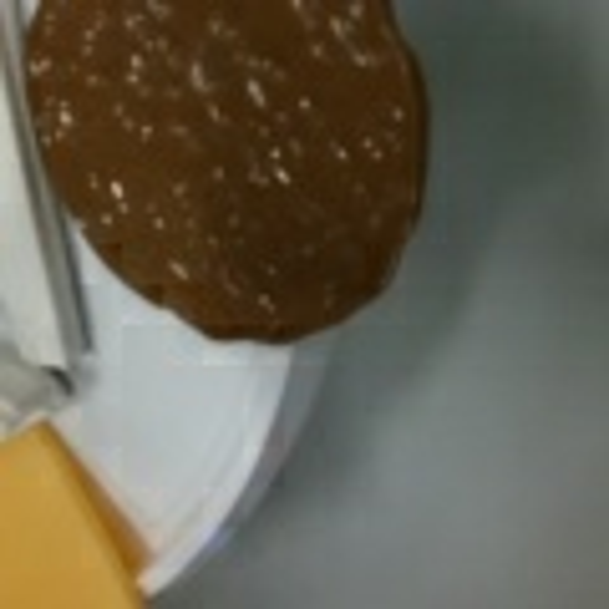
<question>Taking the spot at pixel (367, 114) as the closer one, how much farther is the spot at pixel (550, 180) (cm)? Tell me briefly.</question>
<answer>By about 10.2 cm.</answer>
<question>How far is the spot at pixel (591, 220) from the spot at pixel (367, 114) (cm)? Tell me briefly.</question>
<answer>Looks like 11.9 cm.</answer>
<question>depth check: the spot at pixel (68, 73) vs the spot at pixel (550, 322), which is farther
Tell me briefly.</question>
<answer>The spot at pixel (550, 322), by depth.</answer>
